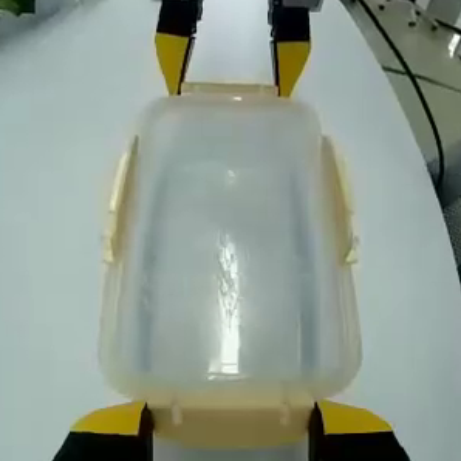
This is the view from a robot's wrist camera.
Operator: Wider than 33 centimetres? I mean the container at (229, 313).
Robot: no
